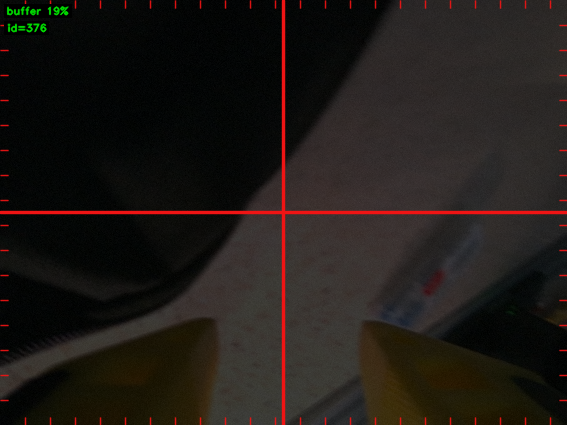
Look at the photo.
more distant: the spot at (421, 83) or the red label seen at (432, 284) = red label seen at (432, 284)
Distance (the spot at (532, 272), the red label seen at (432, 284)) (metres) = 0.254
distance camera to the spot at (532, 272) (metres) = 0.429
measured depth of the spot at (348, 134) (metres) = 0.201
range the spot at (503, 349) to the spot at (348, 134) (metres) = 0.318
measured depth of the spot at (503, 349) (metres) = 0.363
